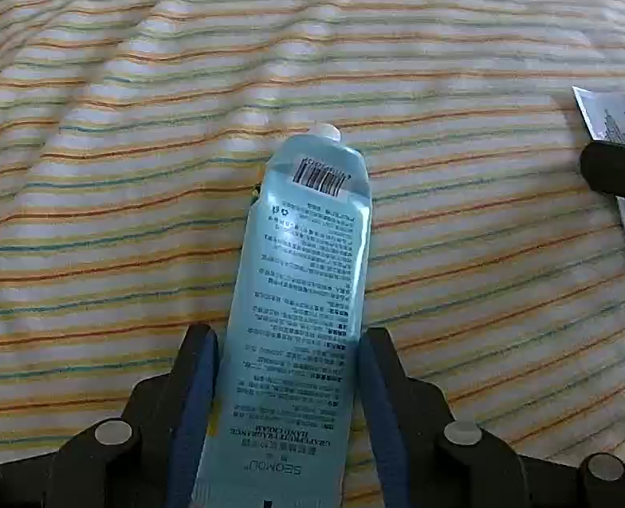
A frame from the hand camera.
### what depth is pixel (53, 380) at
Approximately 4.5 inches.

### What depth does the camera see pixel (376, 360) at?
Approximately 4.0 inches.

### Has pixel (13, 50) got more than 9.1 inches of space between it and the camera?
No.

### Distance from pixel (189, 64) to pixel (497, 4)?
Approximately 5.5 inches.

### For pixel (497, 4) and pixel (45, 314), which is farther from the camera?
Pixel (497, 4).

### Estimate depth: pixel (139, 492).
Approximately 2.6 inches.

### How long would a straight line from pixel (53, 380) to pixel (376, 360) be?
Approximately 3.3 inches.

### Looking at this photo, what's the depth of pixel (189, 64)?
Approximately 6.0 inches.

